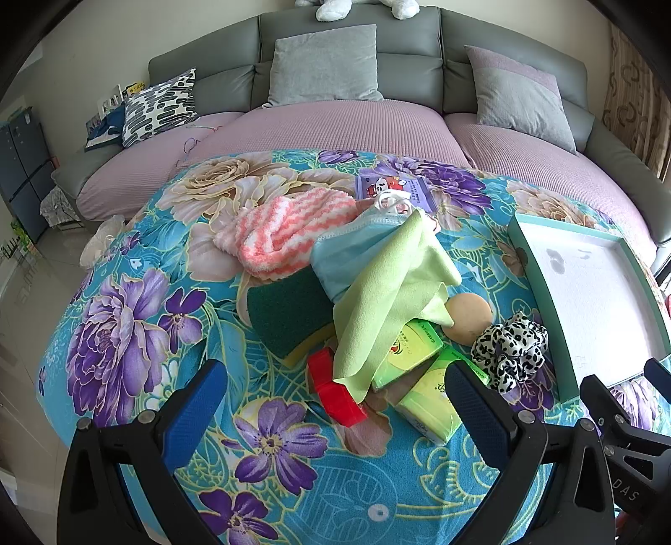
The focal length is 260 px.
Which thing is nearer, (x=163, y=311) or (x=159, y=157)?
(x=163, y=311)

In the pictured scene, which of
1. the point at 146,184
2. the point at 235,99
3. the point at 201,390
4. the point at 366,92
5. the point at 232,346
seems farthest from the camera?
the point at 235,99

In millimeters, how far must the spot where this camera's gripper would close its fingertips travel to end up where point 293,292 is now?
90

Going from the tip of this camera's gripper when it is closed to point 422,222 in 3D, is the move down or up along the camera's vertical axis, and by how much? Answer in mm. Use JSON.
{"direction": "up", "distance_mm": 79}

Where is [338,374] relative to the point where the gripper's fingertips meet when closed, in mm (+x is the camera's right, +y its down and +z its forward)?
(3, 12, 5)

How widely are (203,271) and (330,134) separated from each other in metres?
0.412

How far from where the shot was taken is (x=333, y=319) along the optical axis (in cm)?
19.6

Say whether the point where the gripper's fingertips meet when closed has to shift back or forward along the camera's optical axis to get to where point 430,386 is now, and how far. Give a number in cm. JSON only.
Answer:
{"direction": "forward", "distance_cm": 3.4}

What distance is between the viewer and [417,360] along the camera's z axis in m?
0.182

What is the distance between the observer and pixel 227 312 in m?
0.237

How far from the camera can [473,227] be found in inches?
11.41

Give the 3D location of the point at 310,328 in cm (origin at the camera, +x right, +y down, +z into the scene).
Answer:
(-1.8, 3.0, 19.2)

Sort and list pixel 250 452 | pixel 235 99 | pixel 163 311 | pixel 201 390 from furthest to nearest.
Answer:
pixel 235 99, pixel 163 311, pixel 250 452, pixel 201 390

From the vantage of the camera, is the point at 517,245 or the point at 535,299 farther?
the point at 517,245

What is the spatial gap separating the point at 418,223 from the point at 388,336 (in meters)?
0.083

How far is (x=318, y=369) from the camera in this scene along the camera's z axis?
16.0 cm

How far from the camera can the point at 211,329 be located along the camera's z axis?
226 mm

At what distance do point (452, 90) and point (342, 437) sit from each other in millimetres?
1104

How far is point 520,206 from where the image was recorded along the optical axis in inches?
12.46

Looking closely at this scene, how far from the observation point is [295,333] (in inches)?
7.51

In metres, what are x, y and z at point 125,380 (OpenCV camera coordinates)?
(-0.216, 0.095, 0.188)

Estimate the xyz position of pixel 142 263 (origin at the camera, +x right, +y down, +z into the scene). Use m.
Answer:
(-0.267, -0.036, 0.285)

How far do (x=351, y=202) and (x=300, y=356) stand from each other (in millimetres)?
180

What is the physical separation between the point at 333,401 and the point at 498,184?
426 mm

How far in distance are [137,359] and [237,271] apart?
0.494 feet

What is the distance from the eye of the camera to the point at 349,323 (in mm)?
141

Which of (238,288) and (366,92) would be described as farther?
(366,92)
